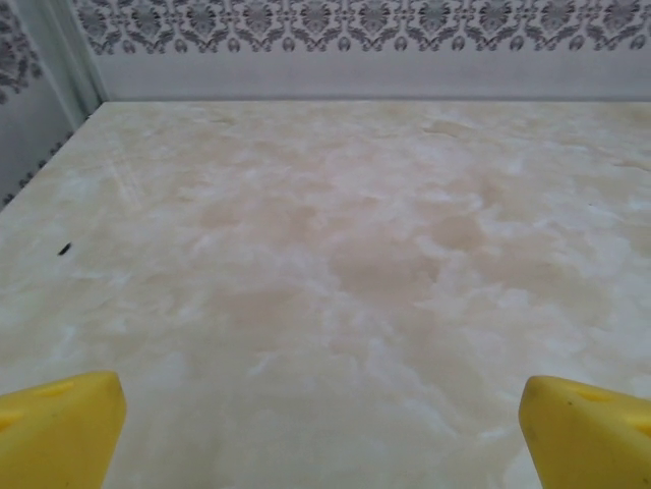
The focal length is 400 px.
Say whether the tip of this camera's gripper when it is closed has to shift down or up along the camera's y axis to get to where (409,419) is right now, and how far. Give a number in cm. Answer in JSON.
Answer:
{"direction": "down", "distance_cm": 4.8}

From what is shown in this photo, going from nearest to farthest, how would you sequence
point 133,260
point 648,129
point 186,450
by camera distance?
point 186,450, point 133,260, point 648,129

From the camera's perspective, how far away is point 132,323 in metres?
0.236

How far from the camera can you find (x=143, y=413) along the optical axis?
19.9 centimetres

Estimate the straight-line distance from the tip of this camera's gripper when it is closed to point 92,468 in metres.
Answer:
0.051

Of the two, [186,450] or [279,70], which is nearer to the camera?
[186,450]

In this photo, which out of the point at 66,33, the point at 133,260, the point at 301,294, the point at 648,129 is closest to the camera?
the point at 301,294

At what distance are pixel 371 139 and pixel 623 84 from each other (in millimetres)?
289

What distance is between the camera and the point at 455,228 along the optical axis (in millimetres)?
282

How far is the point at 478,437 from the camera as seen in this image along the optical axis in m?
0.185

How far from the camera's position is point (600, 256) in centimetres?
26.0

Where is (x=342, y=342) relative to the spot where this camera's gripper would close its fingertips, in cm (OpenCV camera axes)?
(1.2, 1.8, 12.9)

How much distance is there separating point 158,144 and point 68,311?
0.187m

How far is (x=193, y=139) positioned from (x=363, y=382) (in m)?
0.280

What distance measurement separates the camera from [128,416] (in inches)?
7.77

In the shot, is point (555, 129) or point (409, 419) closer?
point (409, 419)

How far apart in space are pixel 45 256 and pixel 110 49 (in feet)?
0.923

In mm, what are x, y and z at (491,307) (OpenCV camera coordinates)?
(102, 35, 235)

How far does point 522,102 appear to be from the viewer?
407mm

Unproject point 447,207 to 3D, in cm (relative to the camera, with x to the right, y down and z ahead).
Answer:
(9.5, -3.0, 29.6)

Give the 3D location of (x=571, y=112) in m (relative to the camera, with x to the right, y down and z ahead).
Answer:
(0.248, -0.133, 0.389)

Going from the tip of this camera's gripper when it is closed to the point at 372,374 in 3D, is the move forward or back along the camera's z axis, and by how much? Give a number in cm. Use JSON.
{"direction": "forward", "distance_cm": 11.5}

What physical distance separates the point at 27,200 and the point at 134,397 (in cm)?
21.7

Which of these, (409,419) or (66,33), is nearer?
(409,419)

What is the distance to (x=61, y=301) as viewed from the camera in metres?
0.250

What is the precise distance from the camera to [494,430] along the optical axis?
0.612ft

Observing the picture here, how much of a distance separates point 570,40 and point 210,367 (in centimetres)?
45.2
